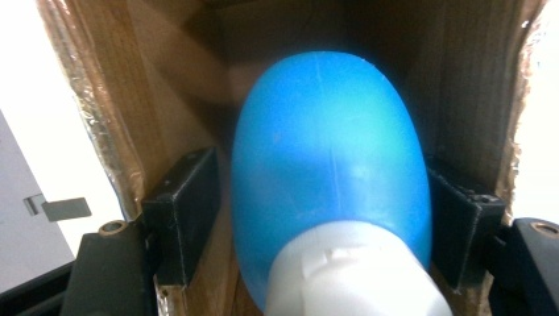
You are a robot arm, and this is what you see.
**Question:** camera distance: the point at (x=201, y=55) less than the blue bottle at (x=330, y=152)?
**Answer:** No

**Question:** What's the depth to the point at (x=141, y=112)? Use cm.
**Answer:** 8.3 cm

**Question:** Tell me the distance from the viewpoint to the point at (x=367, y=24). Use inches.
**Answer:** 6.5 in

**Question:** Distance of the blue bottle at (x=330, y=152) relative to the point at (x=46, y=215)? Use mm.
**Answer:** 333 mm

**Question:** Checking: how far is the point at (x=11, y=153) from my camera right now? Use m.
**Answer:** 0.280 m

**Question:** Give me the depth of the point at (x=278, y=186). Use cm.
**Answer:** 6.8 cm

